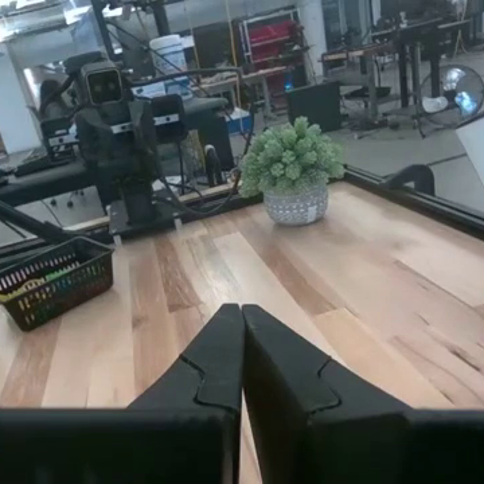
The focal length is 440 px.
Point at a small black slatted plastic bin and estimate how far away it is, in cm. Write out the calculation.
Position in the image: (65, 276)
Edge pixels: (4, 306), (111, 252)
Apparent span = √((111 − 4)² + (306 − 252)²) = 120 px
Physical span ≈ 14.3 cm
Depth = focal length × physical span ÷ apparent span = 440 × 14.3 ÷ 120 = 52.4 cm
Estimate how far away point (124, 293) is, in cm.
56.8
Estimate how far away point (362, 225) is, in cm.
59.7
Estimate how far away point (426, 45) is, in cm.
368.9
